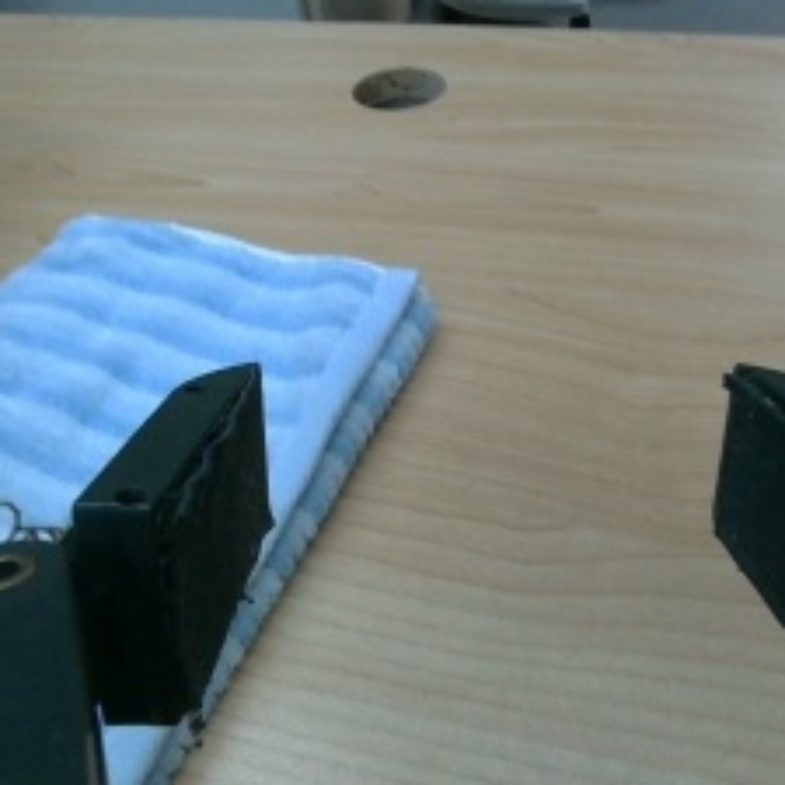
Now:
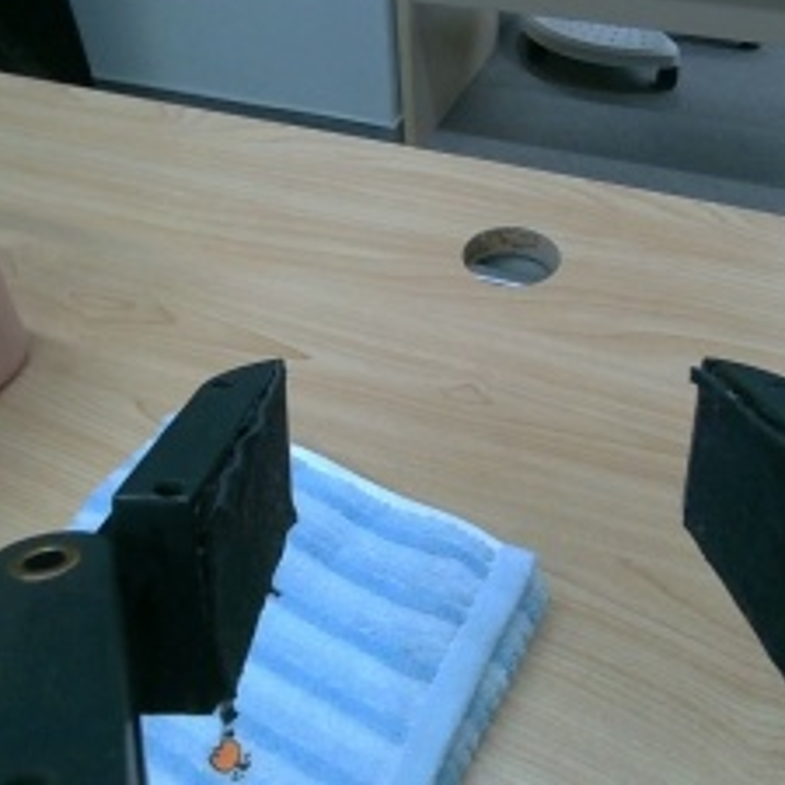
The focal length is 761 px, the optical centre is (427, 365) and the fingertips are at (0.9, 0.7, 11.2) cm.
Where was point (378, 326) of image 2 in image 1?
[273, 153]
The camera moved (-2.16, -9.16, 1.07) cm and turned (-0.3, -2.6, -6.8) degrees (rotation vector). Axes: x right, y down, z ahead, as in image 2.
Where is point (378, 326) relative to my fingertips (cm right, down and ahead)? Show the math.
Match in image 1: (273, 153)
Lens distortion: small
Corrected for the turn = (273, 153) rotated by (0.3, 2.6, 6.8) degrees = (335, 136)
Parallax in y = 136 − 326 = -190 px
Pixels from centre = 136 − 365 = -229 px
Depth = (focal length × move down − pixels from centre × move ahead) / parallax = (761 × (-9.16) − (-229) × 1.07) / (-190) = (-6970.76 − (-245.03)) / (-190) = -6725.73 / (-190) = 35.4 cm
Right of the camera = (x − centre x) × depth / focal length = (378 − 427) × 35.4 / 761 = -2.3 cm
Down from the camera = (y − centre y) × depth / focal length = (326 − 365) × 35.4 / 761 = -1.8 cm
Offset = (right, down, depth) − fingertips = (-2.3, -1.8, 35.4) − (0.9, 0.7, 11.2) = (-3.2, -2.5, 24.2) cm
If I closed now, would that point be between the fingertips? no
